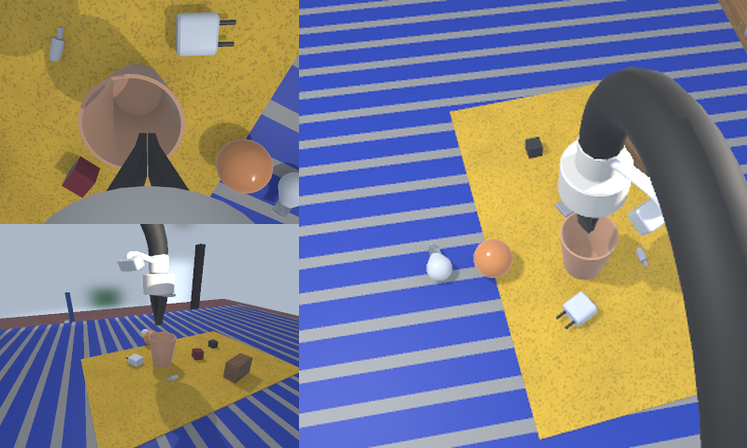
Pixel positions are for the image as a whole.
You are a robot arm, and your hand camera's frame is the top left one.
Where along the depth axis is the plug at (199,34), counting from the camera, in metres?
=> Approximately 0.239 m.
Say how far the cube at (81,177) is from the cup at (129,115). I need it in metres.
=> Approximately 0.089 m.
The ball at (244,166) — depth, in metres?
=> Approximately 0.258 m.
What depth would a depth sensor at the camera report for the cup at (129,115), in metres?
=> Approximately 0.287 m.
